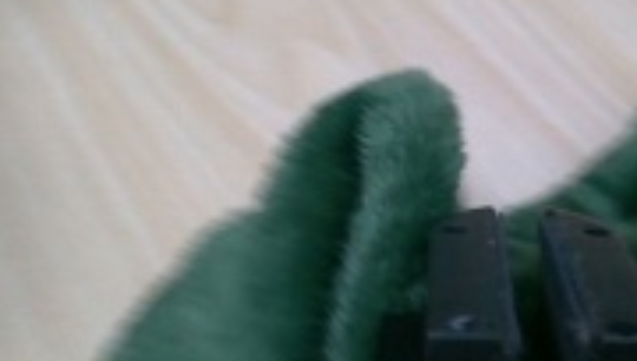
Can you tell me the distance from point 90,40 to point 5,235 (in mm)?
67

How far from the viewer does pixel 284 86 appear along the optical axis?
21.8cm

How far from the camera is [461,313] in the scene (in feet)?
0.25

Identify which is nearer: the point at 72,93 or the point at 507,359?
the point at 507,359

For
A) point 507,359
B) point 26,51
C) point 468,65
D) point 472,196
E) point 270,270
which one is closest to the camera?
point 507,359

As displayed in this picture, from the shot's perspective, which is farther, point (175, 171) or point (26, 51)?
point (26, 51)

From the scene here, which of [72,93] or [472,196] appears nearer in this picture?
[472,196]

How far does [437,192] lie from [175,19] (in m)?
0.14

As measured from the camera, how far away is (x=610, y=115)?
0.654 feet

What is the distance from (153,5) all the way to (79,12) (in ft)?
0.07

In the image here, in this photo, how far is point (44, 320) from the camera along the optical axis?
0.18 meters

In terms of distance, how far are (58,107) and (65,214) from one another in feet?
0.12

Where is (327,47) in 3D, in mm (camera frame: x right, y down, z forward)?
(4, -38, 226)

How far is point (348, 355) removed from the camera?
0.10 m

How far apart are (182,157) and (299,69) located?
0.137ft

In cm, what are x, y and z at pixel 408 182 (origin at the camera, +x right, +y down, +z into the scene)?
(1.3, 0.0, 11.0)

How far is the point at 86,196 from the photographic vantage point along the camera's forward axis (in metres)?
0.20

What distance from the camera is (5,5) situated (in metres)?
0.25

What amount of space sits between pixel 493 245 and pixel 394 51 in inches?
5.37

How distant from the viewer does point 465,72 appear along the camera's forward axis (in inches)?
8.42

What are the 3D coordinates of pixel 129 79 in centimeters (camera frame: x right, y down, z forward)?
(-5.1, -2.8, 22.7)

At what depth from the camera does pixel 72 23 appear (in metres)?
0.24

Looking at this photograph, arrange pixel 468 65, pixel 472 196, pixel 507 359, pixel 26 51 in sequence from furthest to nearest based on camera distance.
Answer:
pixel 26 51, pixel 468 65, pixel 472 196, pixel 507 359
